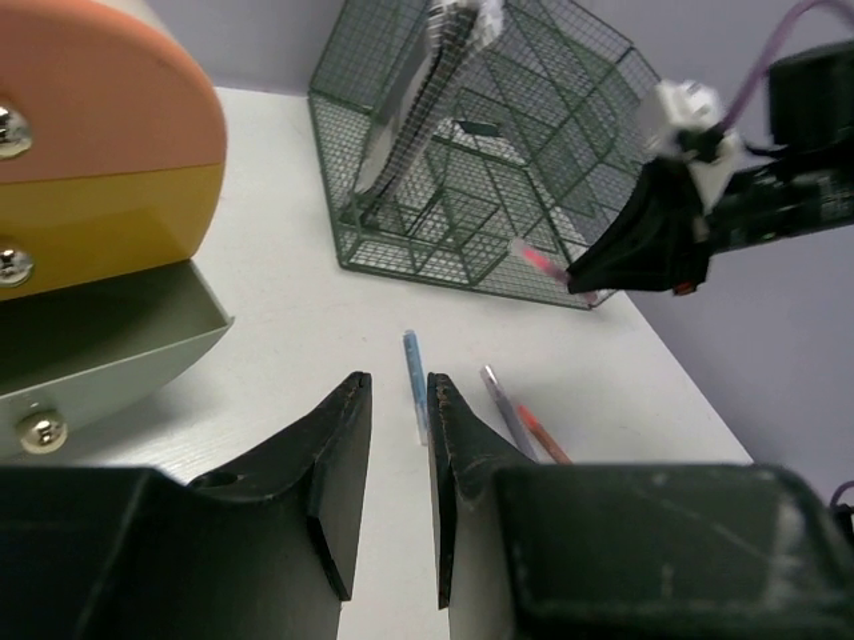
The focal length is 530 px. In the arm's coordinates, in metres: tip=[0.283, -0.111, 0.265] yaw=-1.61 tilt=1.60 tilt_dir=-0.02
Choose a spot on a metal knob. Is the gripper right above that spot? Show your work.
Metal knob: at (43, 432)
Where the gripper would land: (196, 593)
Offset right in the picture: about -0.105 m
Offset up in the picture: about 0.048 m
Picture right, in the arm's axes = (cos(yaw), sin(yaw)) = (cos(-1.61), sin(-1.61)) = (-0.039, -0.999)
Picture up, in the arm's axes = (-sin(yaw), cos(yaw)) = (0.999, -0.039)
Move = offset right * picture right + offset up * picture up = -0.105 * (-0.039, -0.999) + 0.048 * (0.999, -0.039) = (0.052, 0.103) m
Goal = tip + move = (0.283, -0.111) + (0.052, 0.103) = (0.335, -0.008) m
Length of the move = sqrt(0.052^2 + 0.103^2) = 0.115 m
Lined up (within 0.02 m)? 0.115 >= 0.02, so no
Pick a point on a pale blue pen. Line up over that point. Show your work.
Pale blue pen: at (410, 343)
Where the gripper would land: (196, 593)
Offset right in the picture: about 0.138 m
Offset up in the picture: about 0.247 m
Picture right, in the arm's axes = (cos(yaw), sin(yaw)) = (cos(-1.61), sin(-1.61)) = (-0.039, -0.999)
Picture up, in the arm's axes = (-sin(yaw), cos(yaw)) = (0.999, -0.039)
Move = offset right * picture right + offset up * picture up = 0.138 * (-0.039, -0.999) + 0.247 * (0.999, -0.039) = (0.241, -0.147) m
Goal = tip + move = (0.283, -0.111) + (0.241, -0.147) = (0.524, -0.258) m
Length of the move = sqrt(0.241^2 + (-0.147)^2) = 0.282 m
Lined up already (within 0.02 m)? 0.282 >= 0.02, so no
